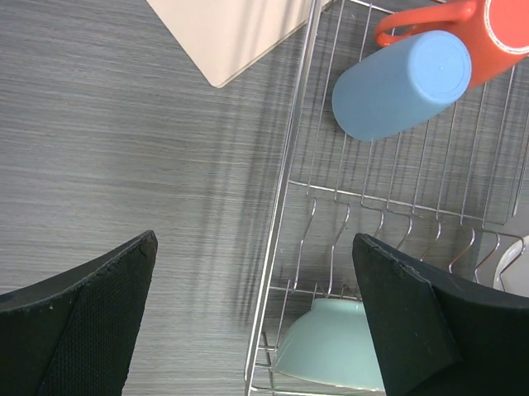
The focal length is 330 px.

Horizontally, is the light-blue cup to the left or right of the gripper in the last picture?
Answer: Right
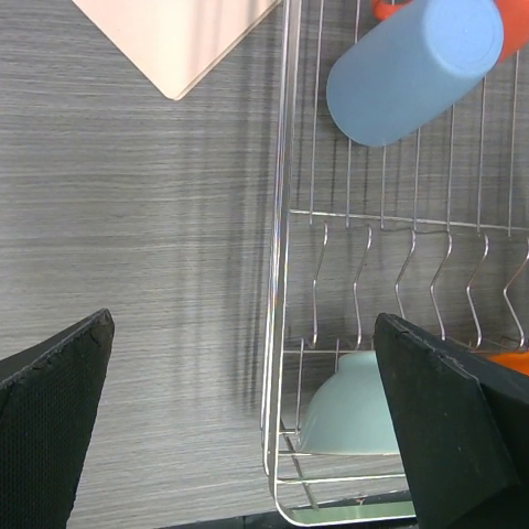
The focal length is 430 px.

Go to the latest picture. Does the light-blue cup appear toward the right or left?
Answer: Right
